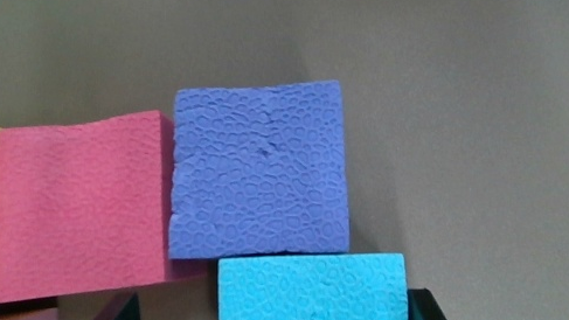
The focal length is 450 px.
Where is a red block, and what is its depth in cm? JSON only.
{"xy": [82, 207], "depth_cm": 14.6}
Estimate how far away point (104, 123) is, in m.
0.152
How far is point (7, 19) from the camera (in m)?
0.238
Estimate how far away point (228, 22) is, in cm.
22.9
